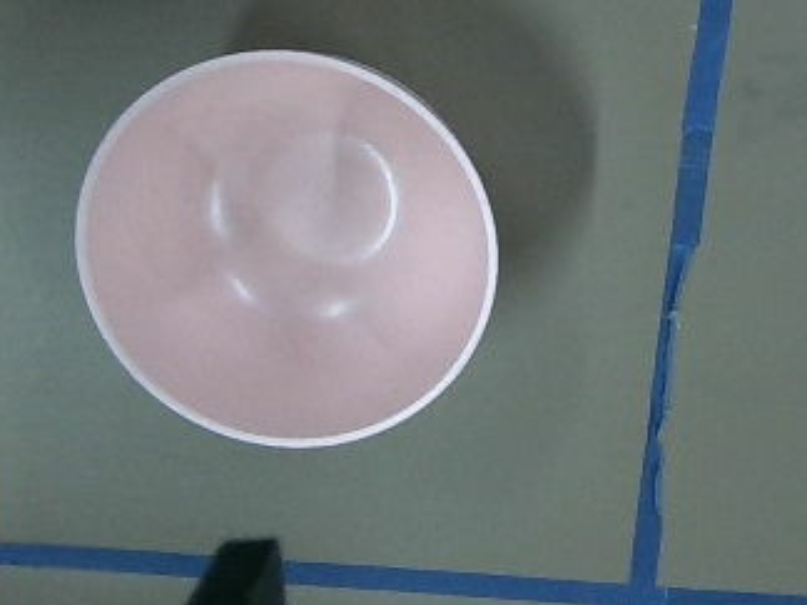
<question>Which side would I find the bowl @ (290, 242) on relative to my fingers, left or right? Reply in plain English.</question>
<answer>In this image, the bowl sits on the gripper's left.</answer>
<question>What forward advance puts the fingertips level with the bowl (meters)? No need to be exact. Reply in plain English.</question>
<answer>For the fingertips to be even with the bowl, the arm must advance 0.22 m.</answer>
